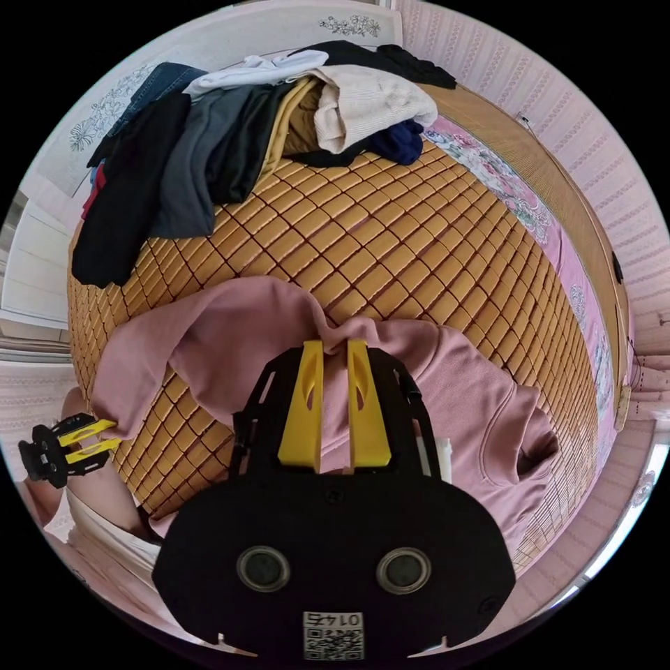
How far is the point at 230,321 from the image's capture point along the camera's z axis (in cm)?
17.8

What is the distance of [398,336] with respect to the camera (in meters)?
0.182

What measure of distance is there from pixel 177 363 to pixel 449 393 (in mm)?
292

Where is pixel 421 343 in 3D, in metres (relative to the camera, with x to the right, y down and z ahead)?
(0.084, 0.002, 0.181)

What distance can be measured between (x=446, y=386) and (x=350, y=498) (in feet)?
0.573

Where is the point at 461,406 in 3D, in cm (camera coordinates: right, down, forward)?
(13.6, 7.0, 17.8)

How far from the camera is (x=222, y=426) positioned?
0.178m

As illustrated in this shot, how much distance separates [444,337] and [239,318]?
0.204 m

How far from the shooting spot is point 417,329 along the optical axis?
0.183m

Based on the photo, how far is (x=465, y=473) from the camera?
0.174 metres

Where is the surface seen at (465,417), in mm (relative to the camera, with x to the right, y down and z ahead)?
(143, 83, 177)

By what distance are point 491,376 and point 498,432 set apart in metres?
0.070

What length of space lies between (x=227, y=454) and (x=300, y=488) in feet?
0.612

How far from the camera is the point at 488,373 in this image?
6.85 inches

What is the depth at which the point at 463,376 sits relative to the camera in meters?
0.177

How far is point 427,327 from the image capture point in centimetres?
18.2

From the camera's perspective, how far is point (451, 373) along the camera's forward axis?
0.178 m
